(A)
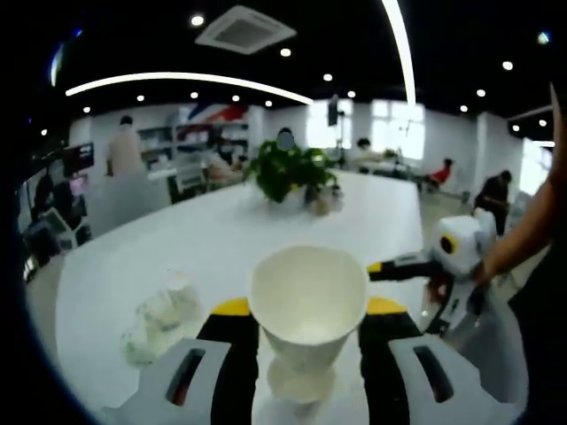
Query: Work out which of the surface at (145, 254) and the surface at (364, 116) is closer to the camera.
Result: surface at (145, 254)
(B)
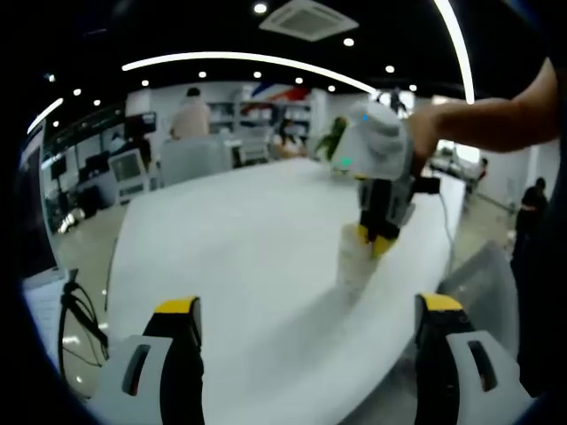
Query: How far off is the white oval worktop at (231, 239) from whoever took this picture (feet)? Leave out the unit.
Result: 1.6
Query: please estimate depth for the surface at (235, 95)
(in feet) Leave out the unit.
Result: 14.0
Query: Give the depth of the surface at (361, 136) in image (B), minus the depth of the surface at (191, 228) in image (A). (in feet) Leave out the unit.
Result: -1.7
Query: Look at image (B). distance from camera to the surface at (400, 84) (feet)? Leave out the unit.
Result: 12.8
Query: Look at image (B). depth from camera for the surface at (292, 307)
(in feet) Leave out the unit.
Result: 1.0
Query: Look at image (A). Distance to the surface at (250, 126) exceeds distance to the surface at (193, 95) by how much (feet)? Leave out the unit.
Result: 6.7
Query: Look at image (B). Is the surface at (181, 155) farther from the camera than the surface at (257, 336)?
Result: yes
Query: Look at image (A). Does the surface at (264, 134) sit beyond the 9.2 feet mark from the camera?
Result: yes
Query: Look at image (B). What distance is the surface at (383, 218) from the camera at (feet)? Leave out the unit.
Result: 0.7
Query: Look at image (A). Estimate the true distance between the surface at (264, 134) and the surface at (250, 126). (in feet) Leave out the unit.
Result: 2.5
